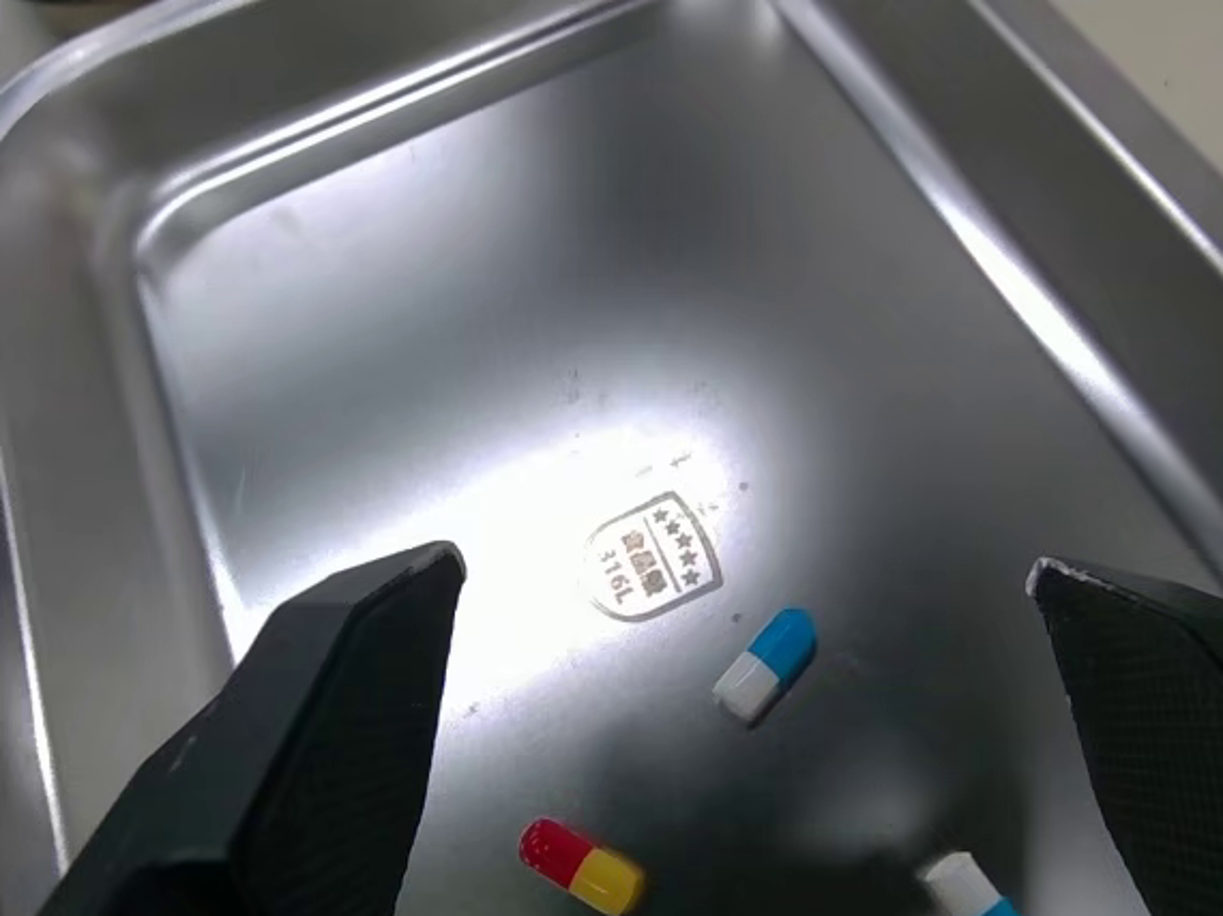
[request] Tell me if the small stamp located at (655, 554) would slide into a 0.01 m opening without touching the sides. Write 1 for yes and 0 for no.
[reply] 0
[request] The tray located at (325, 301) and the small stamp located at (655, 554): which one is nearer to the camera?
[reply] The small stamp
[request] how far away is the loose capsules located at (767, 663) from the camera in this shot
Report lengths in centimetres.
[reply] 13.5 cm
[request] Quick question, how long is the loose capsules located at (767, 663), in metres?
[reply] 0.020 m
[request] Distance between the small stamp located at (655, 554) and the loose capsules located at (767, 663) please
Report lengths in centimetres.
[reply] 2.9 cm
